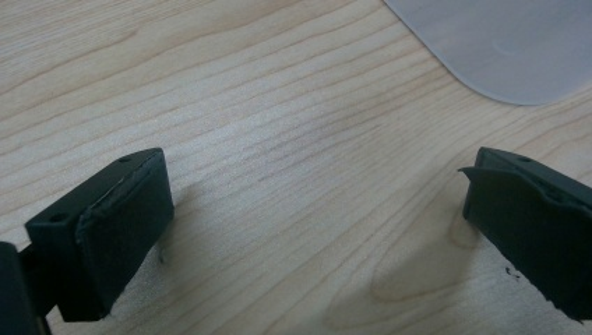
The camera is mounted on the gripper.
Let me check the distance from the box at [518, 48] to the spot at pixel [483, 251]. about 8.7 centimeters
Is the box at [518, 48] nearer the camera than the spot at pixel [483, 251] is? no
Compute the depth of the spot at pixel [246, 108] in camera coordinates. about 11.1 centimeters
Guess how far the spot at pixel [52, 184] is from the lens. about 9.9 centimeters
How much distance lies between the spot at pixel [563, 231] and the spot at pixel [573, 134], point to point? about 7.2 centimeters
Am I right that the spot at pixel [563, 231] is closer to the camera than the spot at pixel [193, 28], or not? yes
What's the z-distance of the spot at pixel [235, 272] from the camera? about 9.0 centimeters
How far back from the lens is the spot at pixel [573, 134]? about 10.9 centimeters
